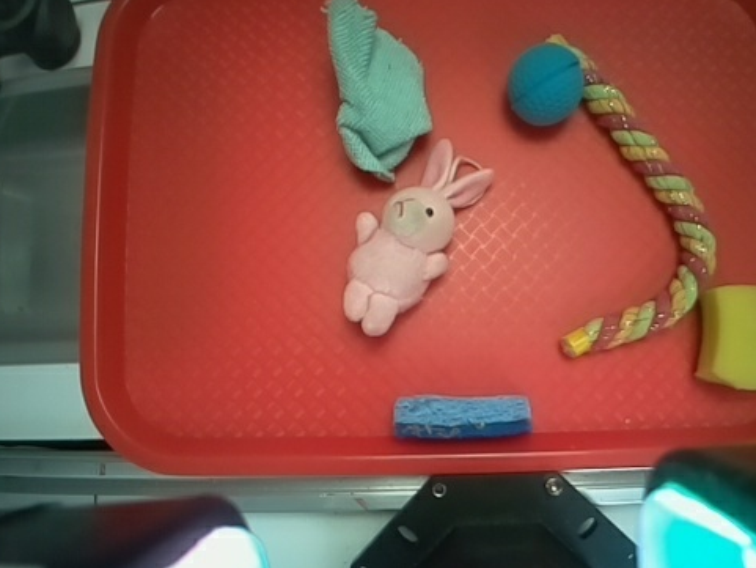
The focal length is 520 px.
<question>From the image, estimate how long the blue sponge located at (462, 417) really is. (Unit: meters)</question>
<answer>roughly 0.069 m</answer>
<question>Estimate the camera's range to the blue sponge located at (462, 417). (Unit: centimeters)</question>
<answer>roughly 26.0 cm</answer>
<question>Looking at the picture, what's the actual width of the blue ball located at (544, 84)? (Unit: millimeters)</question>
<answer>roughly 39 mm</answer>
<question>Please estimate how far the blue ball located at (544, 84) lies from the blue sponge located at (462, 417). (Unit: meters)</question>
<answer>roughly 0.175 m</answer>
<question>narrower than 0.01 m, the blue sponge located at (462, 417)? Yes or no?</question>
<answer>no</answer>
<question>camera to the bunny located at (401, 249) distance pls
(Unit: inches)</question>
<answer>roughly 10.0 in</answer>
